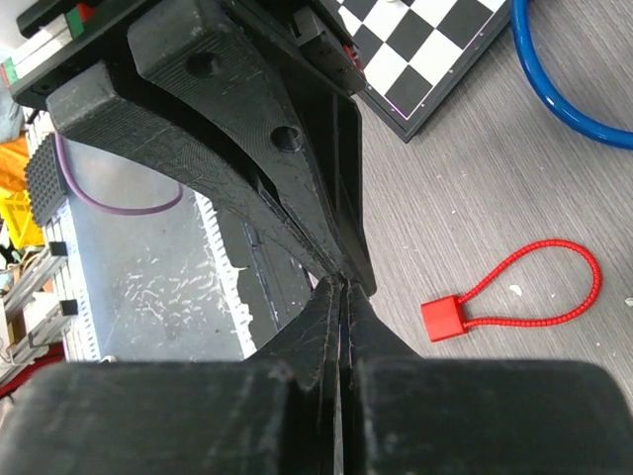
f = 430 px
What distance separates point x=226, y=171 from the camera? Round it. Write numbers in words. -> Thirteen centimetres.
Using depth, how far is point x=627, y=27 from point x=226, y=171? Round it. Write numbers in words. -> Thirty-two centimetres.
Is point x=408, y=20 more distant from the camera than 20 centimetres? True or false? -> True.
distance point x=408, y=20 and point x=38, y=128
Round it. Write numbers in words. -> Eighty-seven centimetres.
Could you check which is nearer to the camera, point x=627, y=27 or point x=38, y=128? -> Point x=627, y=27.
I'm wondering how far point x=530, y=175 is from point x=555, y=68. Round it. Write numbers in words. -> Eight centimetres.
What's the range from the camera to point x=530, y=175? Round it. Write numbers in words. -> Thirty-three centimetres.
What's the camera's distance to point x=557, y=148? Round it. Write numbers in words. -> Thirty-one centimetres.
